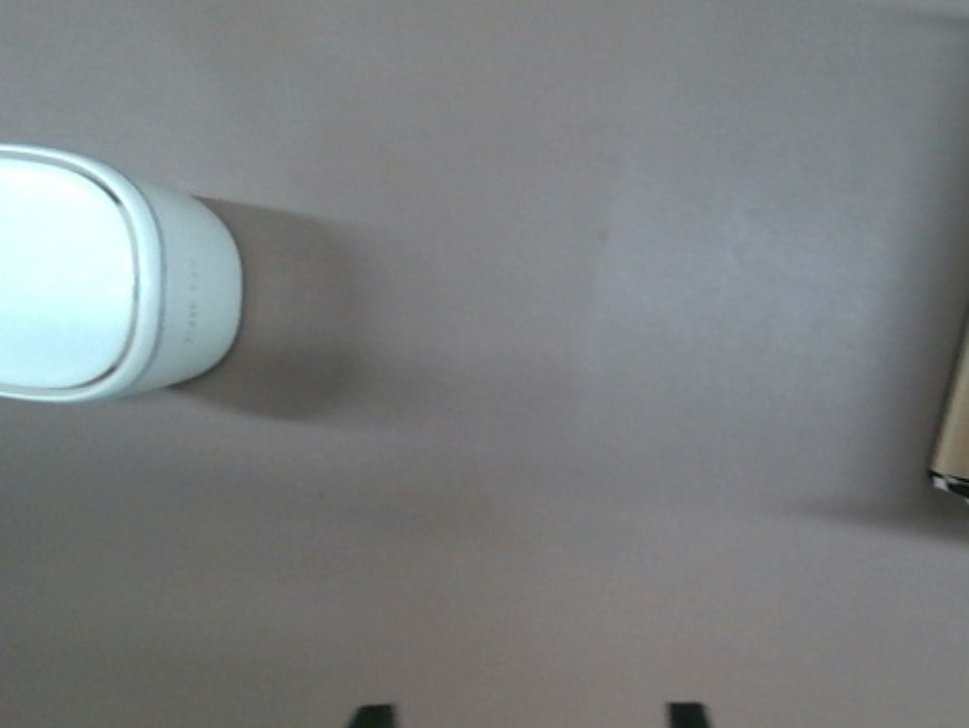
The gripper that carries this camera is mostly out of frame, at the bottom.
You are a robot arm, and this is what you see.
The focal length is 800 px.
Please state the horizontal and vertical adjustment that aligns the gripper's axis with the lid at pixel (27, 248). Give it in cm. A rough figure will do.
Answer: left 28 cm, up 12 cm
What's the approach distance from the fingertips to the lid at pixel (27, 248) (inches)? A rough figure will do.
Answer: 10 in
